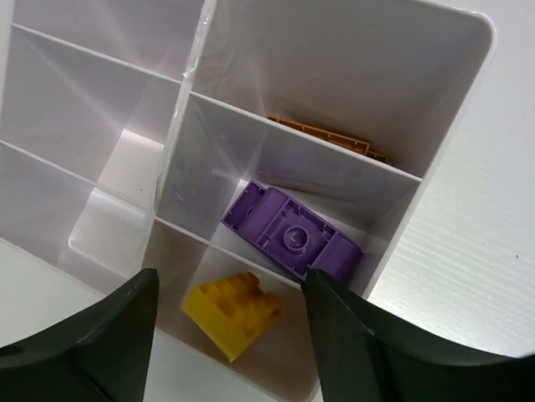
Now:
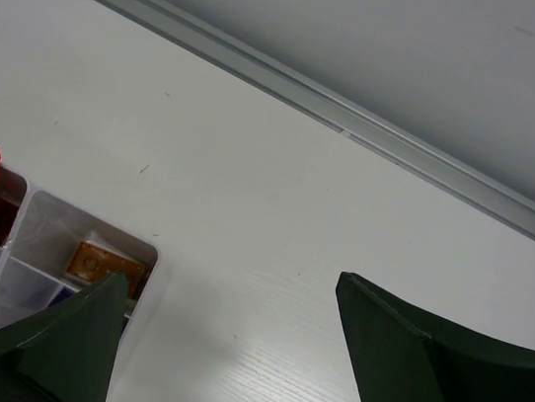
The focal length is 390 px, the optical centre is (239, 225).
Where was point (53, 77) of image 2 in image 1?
out of view
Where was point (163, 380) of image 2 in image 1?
hidden
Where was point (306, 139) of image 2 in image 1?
out of view
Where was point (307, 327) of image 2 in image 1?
out of view
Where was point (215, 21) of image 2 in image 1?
out of view
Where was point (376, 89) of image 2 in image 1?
out of view
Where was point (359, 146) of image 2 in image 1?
out of view
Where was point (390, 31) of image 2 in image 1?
out of view
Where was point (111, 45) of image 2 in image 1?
out of view
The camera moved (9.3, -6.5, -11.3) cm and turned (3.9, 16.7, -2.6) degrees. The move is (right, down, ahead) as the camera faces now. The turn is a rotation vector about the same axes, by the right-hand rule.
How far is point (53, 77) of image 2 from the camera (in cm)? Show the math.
In image 1: out of view, so can't triangulate
Depth by eye ~ 41.8 cm
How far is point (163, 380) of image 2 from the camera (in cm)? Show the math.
In image 1: hidden, so can't triangulate
Depth by eye ~ 35.2 cm
